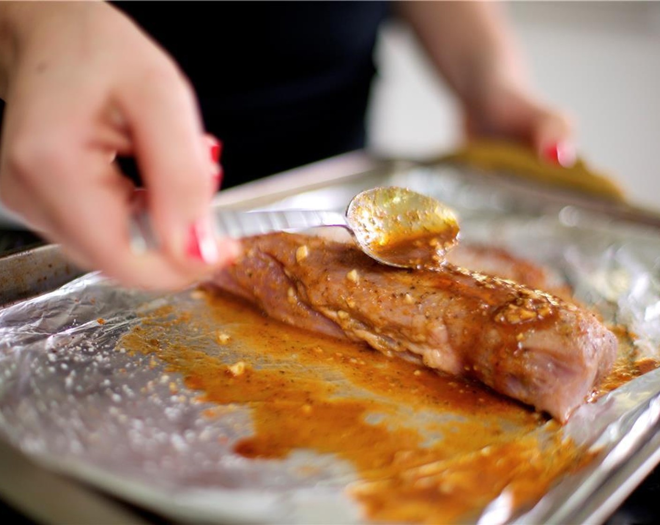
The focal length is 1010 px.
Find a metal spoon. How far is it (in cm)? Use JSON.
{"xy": [365, 219], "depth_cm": 46.3}
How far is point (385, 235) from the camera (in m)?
0.465
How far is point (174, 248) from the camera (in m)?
0.355
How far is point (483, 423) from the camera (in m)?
0.410
